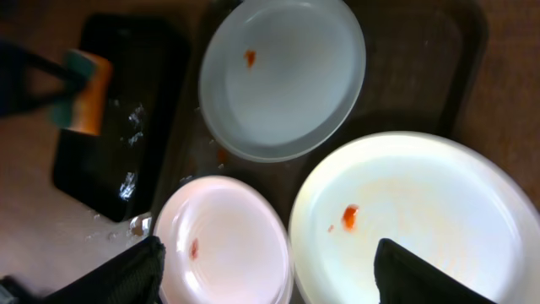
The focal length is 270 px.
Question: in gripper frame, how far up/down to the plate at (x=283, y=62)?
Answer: Up: 0.034 m.

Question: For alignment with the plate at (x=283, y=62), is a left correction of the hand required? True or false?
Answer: False.

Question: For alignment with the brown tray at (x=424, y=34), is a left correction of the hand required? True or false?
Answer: False.

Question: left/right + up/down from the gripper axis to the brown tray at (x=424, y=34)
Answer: Right: 0.145 m and up: 0.065 m.

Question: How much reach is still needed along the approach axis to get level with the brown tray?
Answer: About 0.204 m.

